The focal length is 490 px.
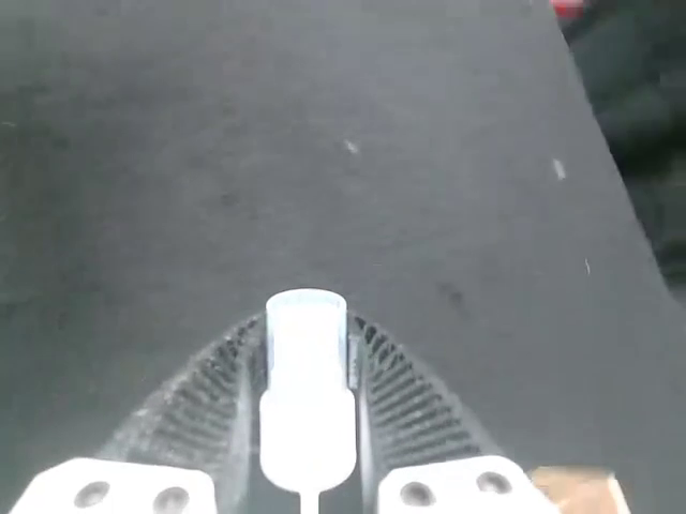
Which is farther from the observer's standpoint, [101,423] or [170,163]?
[170,163]

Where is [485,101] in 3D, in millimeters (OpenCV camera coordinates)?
(111, -112, 366)

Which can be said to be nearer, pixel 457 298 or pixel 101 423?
pixel 101 423

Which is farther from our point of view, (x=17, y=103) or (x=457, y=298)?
(x=457, y=298)

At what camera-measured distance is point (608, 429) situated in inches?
12.76

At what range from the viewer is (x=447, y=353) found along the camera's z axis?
30.0 centimetres

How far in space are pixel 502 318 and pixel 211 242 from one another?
192 mm

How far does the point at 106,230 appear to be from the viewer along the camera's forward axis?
0.251 meters

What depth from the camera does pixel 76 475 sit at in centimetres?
7.5

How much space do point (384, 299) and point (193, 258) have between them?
0.373 ft

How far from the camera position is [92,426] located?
22.6 centimetres

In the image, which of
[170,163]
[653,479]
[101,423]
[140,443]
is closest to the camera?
[140,443]

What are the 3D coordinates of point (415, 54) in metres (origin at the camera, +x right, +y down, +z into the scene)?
(0.057, -0.142, 0.354)

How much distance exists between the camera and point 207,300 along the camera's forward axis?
0.851 feet

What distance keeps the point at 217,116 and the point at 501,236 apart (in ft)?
0.670

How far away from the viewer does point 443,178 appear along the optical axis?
33.5 cm

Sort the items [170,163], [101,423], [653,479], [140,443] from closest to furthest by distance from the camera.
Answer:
1. [140,443]
2. [101,423]
3. [170,163]
4. [653,479]

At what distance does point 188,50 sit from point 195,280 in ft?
0.460

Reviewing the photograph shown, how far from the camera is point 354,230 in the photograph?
301mm

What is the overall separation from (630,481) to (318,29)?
0.365 metres

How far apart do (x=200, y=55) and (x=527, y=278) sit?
258mm

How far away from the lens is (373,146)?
32.2 cm

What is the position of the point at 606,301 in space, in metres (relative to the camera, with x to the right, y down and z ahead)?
(0.195, 0.037, 0.354)
